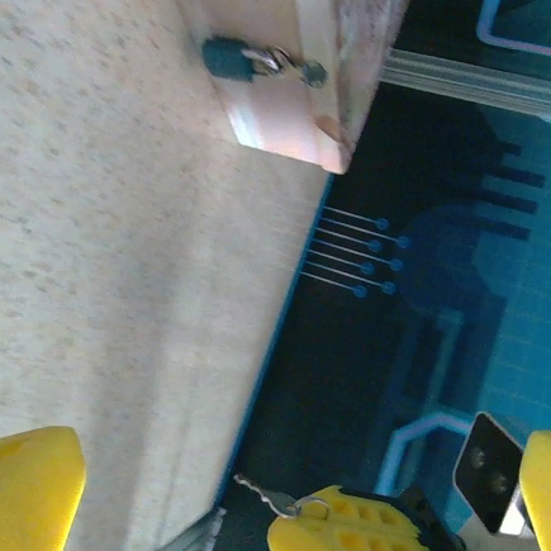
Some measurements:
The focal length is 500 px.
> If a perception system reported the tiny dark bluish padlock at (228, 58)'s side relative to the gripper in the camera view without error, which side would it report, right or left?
left
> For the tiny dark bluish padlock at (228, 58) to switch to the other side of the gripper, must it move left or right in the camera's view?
right
